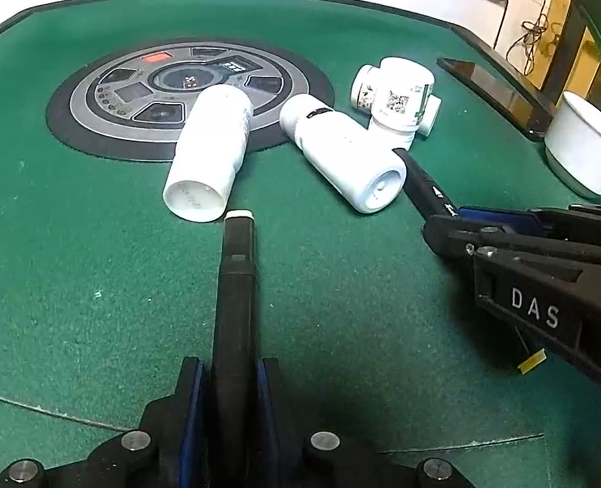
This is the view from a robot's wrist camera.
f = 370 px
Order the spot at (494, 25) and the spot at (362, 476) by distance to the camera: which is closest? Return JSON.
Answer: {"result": "spot at (362, 476)"}
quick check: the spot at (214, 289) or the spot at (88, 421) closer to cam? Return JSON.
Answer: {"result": "spot at (88, 421)"}
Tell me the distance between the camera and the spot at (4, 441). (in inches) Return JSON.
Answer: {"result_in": 3.4}
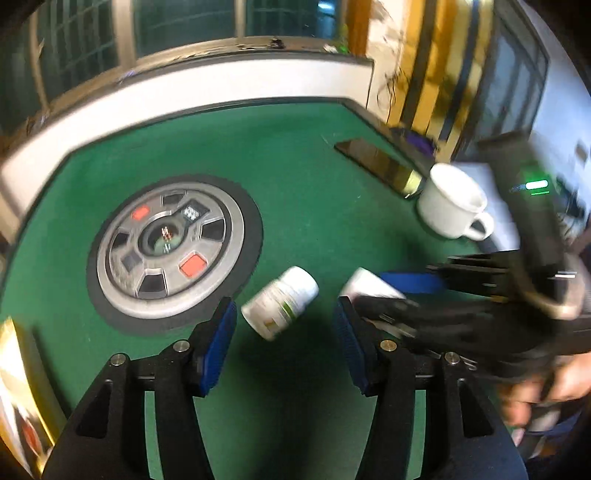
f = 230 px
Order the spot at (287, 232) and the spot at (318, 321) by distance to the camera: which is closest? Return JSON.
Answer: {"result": "spot at (318, 321)"}
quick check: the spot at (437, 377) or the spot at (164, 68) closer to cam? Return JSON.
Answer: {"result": "spot at (437, 377)"}
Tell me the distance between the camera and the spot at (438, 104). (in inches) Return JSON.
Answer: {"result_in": 36.9}
